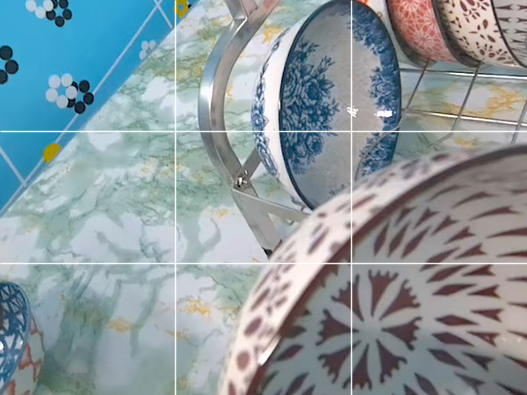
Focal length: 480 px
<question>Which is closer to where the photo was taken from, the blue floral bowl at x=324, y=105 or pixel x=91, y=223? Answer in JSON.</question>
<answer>{"result": "blue floral bowl at x=324, y=105"}</answer>
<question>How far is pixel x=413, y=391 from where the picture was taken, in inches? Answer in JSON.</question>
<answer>{"result_in": 5.8}</answer>
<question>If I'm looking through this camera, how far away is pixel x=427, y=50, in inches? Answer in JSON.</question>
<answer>{"result_in": 12.4}</answer>
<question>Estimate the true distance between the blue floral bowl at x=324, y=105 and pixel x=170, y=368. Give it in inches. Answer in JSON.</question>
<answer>{"result_in": 7.9}</answer>
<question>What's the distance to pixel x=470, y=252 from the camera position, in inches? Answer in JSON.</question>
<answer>{"result_in": 5.2}</answer>
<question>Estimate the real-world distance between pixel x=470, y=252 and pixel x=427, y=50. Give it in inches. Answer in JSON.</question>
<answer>{"result_in": 8.4}</answer>
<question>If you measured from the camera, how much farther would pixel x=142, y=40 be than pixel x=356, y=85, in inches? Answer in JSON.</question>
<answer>{"result_in": 15.3}</answer>
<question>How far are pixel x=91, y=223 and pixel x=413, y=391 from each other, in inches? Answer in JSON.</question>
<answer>{"result_in": 15.0}</answer>
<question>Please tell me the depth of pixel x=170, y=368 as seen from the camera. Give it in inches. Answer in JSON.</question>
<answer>{"result_in": 13.4}</answer>
